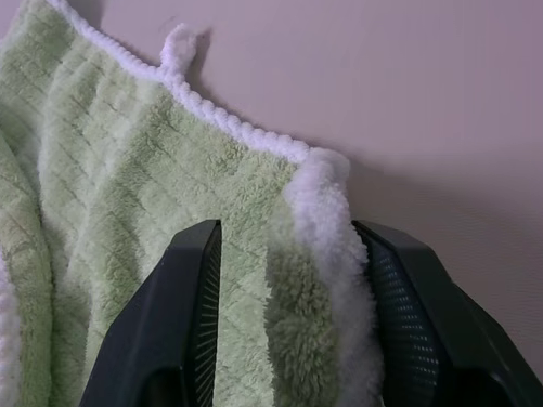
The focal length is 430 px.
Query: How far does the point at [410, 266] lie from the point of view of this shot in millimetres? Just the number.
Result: 71
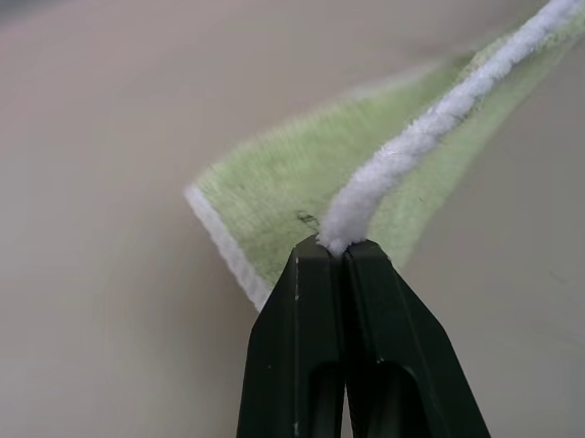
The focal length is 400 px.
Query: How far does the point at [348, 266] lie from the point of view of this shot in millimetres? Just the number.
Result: 76
